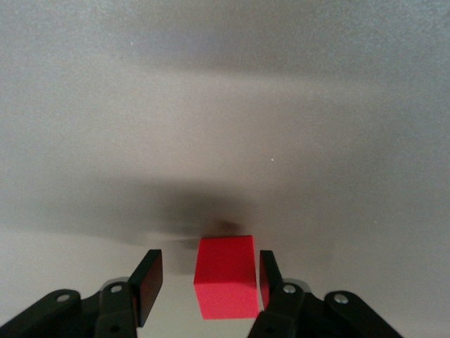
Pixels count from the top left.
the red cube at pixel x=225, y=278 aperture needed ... 33 millimeters
